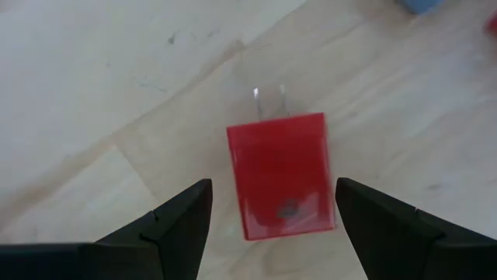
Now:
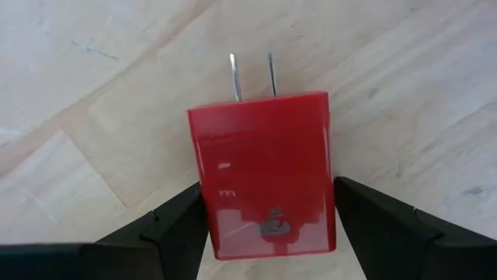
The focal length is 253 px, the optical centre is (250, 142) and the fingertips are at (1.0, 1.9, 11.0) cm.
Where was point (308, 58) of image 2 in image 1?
[307, 90]
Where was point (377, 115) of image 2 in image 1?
[356, 131]
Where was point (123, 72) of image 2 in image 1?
[168, 100]
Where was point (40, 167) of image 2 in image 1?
[94, 175]
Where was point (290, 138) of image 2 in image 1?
[297, 147]
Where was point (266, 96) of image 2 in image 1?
[280, 117]
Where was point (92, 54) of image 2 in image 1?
[145, 87]
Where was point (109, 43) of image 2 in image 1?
[160, 79]
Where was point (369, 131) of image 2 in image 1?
[351, 142]
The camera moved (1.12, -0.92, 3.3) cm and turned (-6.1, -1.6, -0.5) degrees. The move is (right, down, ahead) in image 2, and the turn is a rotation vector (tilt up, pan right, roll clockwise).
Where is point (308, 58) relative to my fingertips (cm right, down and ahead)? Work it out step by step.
Same point in image 1: (307, 90)
Lens distortion: small
With the camera's turn undone = (307, 90) rotated by (6.1, 1.6, 0.5) degrees = (317, 61)
Parallax in x = 317 - 308 = 9 px, too small to triangulate
Estimated depth ≈ 9.4 cm
Right of the camera = (x - centre x) * depth / focal length = (308 - 250) * 9.4 / 253 = 2.2 cm
Down from the camera = (y - centre y) * depth / focal length = (58 - 142) * 9.4 / 253 = -3.1 cm
From the fingertips = (right, down, depth) - fingertips = (2.2, -3.1, 9.4) - (1.0, 1.9, 11.0) = (1.2, -5.0, -1.6) cm
Between the fingers? no
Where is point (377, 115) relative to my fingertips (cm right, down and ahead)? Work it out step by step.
Same point in image 1: (356, 131)
Lens distortion: small
With the camera's turn undone = (356, 131) rotated by (6.1, 1.6, 0.5) degrees = (366, 104)
Parallax in x = 366 - 377 = -11 px
Pixels from centre = 366 - 250 = 116 px
Depth = (focal length * move right - pixels from centre * move ahead) / parallax = (253 * 1.12 - 116 * 3.3) / (-11) = (283.36 - 382.8) / (-11) = -99.44 / (-11) = 9.0 cm
Right of the camera = (x - centre x) * depth / focal length = (377 - 250) * 9.0 / 253 = 4.5 cm
Down from the camera = (y - centre y) * depth / focal length = (115 - 142) * 9.0 / 253 = -1.0 cm
From the fingertips = (right, down, depth) - fingertips = (4.5, -1.0, 9.0) - (1.0, 1.9, 11.0) = (3.5, -2.9, -2.0) cm
Between the fingers? no
